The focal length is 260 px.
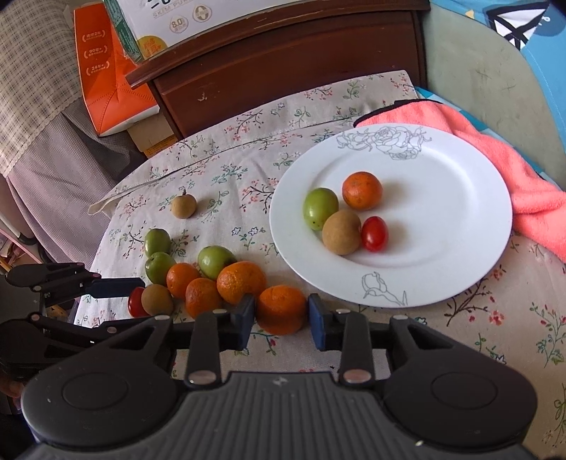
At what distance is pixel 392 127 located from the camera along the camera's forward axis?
0.24 m

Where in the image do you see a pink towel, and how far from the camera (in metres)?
(495, 152), 0.174 metres

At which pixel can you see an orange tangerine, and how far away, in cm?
(281, 310), 12.9 cm

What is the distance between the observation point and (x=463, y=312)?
0.428 feet

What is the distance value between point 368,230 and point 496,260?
3.55 inches

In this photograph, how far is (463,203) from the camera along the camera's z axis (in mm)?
168

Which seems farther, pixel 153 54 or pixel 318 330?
pixel 153 54

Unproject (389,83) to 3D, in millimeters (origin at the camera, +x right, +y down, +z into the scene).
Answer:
(172, -240, 333)

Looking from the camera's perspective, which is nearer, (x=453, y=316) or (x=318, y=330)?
(x=318, y=330)

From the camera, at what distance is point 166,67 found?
0.969 feet

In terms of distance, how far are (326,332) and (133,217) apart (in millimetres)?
326

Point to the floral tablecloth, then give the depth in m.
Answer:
[495,336], 0.112 m

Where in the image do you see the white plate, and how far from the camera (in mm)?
(442, 269), 140 mm

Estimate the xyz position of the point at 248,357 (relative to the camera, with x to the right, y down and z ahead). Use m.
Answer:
(-0.020, 0.077, 0.156)

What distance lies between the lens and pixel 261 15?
0.850 feet

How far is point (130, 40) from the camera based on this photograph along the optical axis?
0.30 meters

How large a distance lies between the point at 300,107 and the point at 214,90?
136mm

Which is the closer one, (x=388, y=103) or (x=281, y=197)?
(x=281, y=197)

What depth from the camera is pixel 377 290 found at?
147 millimetres

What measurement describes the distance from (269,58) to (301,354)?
37.6 centimetres

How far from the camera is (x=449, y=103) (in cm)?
30.3
